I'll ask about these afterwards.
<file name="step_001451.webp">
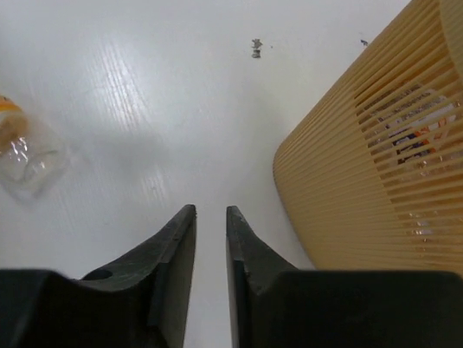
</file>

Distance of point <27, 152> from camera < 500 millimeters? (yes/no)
yes

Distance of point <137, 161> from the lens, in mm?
It's roughly 384 millimeters from the lens.

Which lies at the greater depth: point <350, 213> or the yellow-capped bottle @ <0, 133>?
The yellow-capped bottle @ <0, 133> is more distant.

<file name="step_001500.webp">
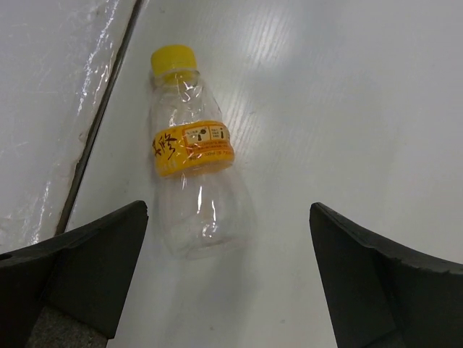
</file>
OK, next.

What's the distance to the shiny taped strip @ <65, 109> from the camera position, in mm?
Somewhere near 214 millimeters.

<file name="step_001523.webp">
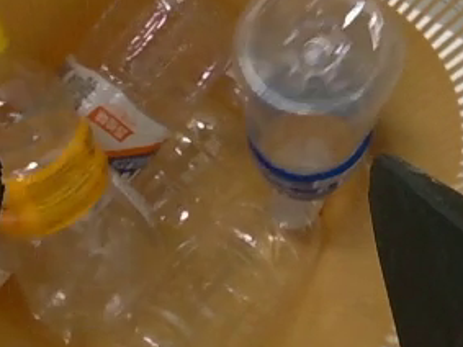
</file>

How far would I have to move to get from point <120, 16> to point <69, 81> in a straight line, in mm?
Roughly 42 millimeters.

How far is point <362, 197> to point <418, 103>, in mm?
Around 55 millimeters, point to point.

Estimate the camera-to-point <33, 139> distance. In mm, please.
246 millimeters, roughly.

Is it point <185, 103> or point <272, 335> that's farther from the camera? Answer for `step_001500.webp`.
Point <272, 335> is more distant.

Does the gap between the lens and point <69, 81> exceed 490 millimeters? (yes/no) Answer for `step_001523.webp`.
no

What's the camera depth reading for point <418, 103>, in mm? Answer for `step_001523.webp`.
Approximately 307 millimeters.

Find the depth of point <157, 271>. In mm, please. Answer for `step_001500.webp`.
That's 232 millimeters.

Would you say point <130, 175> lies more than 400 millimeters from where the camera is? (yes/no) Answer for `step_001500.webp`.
no

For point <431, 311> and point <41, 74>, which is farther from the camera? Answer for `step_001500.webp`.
My answer is point <41, 74>.

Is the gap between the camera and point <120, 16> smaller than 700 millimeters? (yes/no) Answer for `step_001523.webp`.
yes

